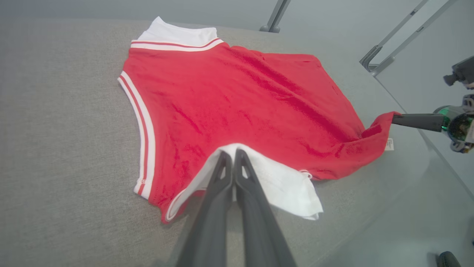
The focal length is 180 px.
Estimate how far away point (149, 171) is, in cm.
19.5
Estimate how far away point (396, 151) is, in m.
0.421
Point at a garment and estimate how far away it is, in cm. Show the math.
Position in the image: (223, 97)
Edge pixels: (134, 110), (354, 171)
Size in the image = √((354 - 134)² + (171 - 110)²) = 228 px
Real size ≈ 31.9 cm
Depth = focal length · real size / size in the image = 180 · 31.9 / 228 = 25.2 cm
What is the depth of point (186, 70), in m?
0.285
